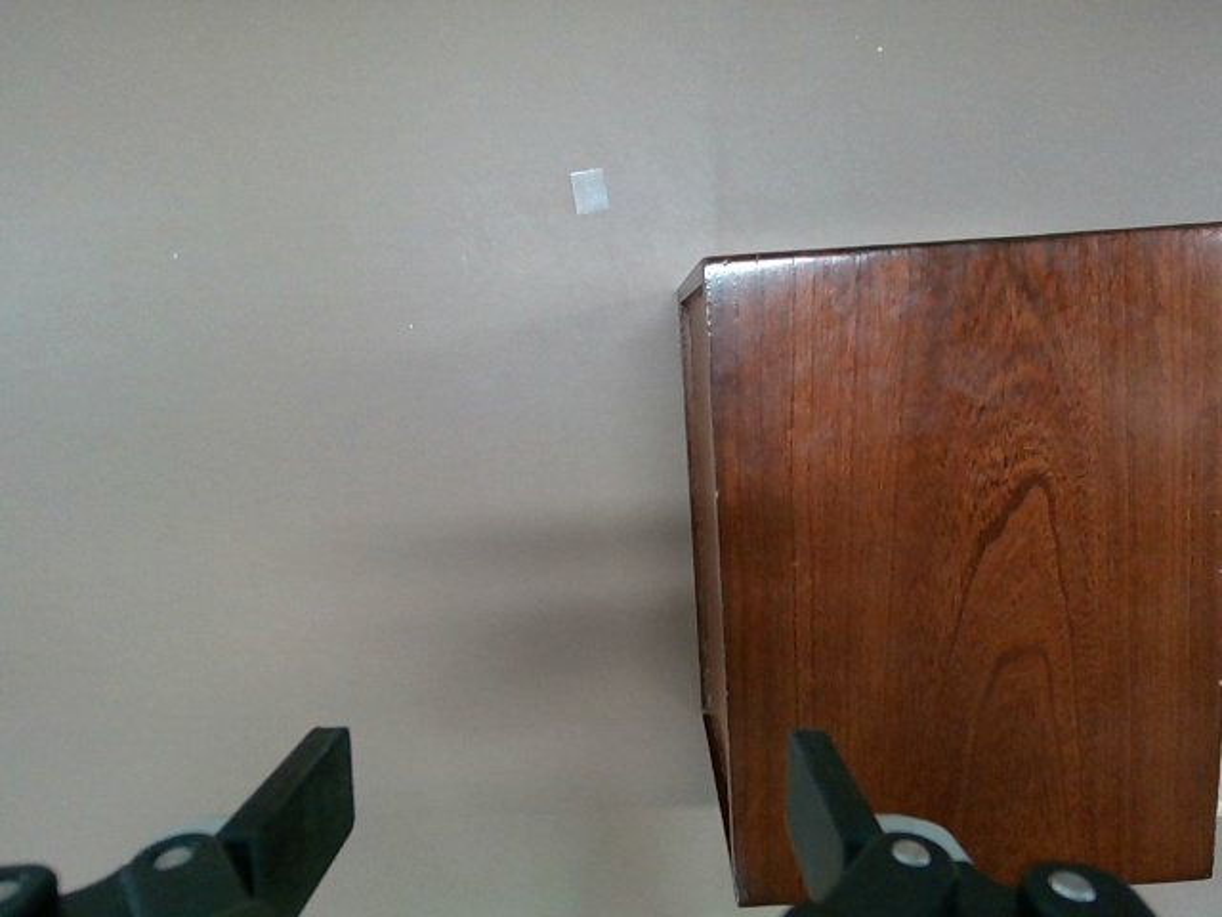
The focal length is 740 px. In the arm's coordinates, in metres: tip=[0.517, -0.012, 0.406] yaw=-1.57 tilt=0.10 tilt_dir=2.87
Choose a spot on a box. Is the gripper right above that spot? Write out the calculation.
Box: pixel (963, 554)
Spot straight below the gripper: (617, 449)
Gap right in the image ≈ 0.176 m
Gap up in the image ≈ -0.022 m
Image right, in the arm's axes = (cos(yaw), sin(yaw)) = (cos(-1.57), sin(-1.57)) = (0.001, -1.000)
Image up, in the arm's axes = (-sin(yaw), cos(yaw)) = (1.000, 0.001)
Move = gap right × image right + gap up × image up = 0.176 × (0.001, -1.000) + (-0.022) × (1.000, 0.001) = (-0.022, -0.176) m
Target = tip + move = (0.517, -0.012) + (-0.022, -0.176) = (0.495, -0.188) m
Distance to move = √((-0.022)² + (-0.176)²) = 0.177 m
Lined up (within 0.02 m)? 0.177 ≥ 0.02, so no
